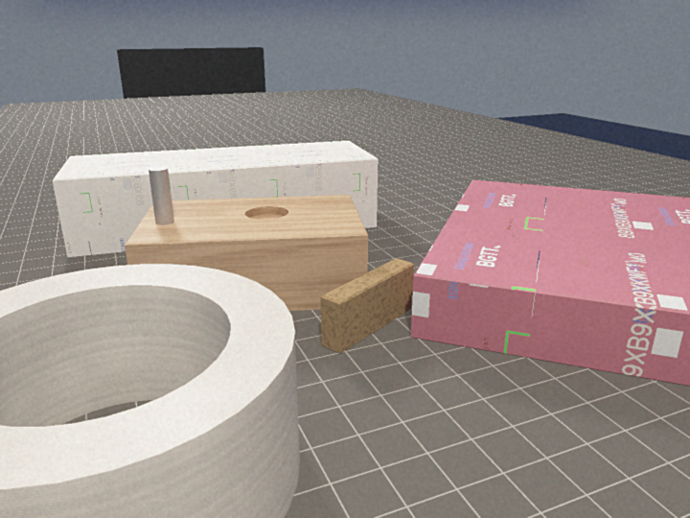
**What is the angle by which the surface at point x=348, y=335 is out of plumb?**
0°.

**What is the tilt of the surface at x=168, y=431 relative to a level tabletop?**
0°.

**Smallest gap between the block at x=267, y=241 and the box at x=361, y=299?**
0.8 cm.

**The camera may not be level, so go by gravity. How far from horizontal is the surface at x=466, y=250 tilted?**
0°.

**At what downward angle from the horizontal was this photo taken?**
22°.

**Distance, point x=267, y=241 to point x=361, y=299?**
5.5 cm.

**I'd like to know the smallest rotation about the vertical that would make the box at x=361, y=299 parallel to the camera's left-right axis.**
50°.

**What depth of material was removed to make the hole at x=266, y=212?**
0.5 cm.

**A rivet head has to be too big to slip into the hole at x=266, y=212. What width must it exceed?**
2.3 cm.

